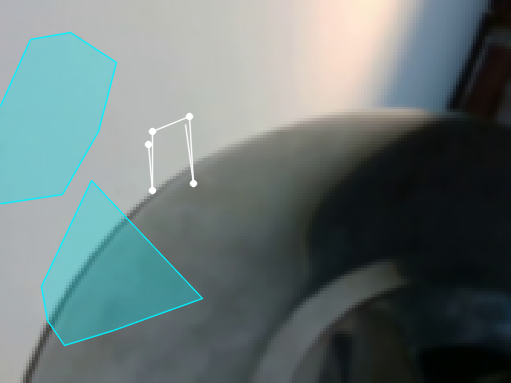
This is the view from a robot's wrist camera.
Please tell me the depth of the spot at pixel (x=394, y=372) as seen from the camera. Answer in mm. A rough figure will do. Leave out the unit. 87
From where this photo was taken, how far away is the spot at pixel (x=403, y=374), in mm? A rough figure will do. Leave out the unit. 87
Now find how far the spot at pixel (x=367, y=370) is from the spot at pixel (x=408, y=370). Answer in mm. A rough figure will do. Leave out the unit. 6
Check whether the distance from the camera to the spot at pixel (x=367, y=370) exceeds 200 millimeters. No.
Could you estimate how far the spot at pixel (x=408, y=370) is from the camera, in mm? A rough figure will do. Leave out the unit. 88
